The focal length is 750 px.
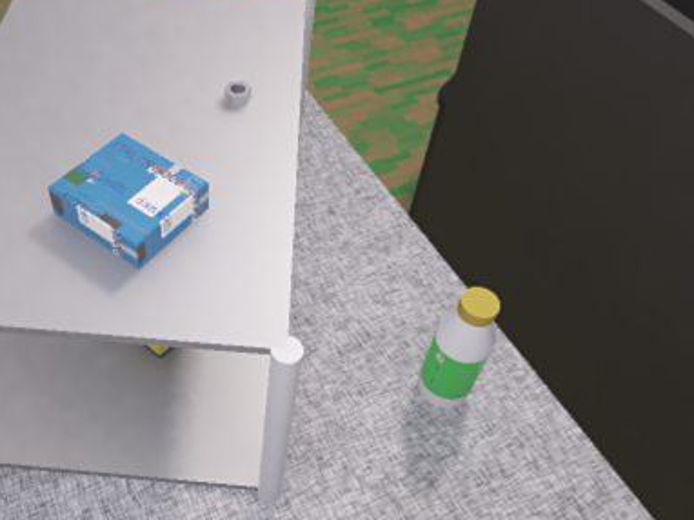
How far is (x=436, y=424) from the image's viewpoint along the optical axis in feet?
2.25

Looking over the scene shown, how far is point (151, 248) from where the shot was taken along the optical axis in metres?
0.48

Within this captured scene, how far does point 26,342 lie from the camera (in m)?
0.67

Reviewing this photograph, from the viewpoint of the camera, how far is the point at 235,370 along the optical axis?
68.0 cm

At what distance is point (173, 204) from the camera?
0.48 meters

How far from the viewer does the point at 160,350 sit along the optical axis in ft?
2.18
